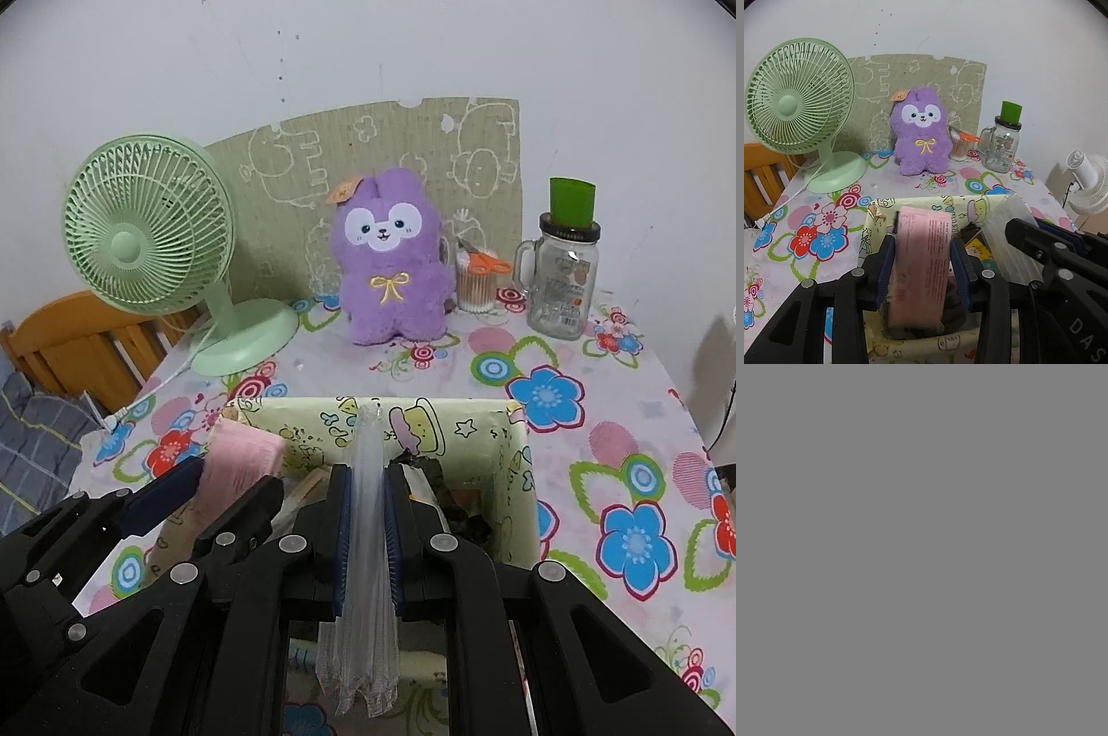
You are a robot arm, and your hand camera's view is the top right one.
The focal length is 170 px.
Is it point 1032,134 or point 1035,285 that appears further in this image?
point 1032,134

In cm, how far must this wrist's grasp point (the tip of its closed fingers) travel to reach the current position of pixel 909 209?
2.6

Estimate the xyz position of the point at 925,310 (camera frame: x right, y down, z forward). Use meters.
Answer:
(0.000, 0.092, 0.098)

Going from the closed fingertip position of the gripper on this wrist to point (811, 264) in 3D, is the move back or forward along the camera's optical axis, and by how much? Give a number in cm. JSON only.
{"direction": "forward", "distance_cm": 7.3}

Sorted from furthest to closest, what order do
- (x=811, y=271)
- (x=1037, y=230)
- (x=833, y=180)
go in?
(x=833, y=180) > (x=811, y=271) > (x=1037, y=230)

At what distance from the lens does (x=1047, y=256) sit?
67 mm

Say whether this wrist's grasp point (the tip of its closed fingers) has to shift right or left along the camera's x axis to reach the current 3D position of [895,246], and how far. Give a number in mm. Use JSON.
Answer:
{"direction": "left", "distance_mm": 18}

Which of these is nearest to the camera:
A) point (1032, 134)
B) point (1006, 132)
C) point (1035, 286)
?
point (1035, 286)

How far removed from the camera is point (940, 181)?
39.1cm

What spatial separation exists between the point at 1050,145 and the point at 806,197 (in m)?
0.857

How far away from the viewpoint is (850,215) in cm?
29.5

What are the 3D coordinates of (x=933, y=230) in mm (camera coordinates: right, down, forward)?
(5, 36, 123)

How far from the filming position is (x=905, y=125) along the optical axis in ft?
1.230

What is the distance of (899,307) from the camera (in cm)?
9.6

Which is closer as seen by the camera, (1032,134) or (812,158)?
(812,158)

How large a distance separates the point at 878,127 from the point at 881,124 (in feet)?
0.047

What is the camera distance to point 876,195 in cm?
34.2

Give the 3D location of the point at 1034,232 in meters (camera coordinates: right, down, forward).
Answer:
(0.065, 0.029, 0.085)

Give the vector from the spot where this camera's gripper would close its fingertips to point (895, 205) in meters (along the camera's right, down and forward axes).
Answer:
(-0.029, -0.020, 0.061)

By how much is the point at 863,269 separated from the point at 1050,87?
0.715 m

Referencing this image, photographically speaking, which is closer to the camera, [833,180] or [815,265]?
[815,265]

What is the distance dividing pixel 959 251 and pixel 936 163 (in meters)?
0.310

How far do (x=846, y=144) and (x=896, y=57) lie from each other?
289mm

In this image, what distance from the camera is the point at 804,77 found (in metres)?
0.174

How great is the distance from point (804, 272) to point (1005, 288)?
0.271 m

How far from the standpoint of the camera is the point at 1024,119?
50.3cm

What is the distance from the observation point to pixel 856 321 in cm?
4.3
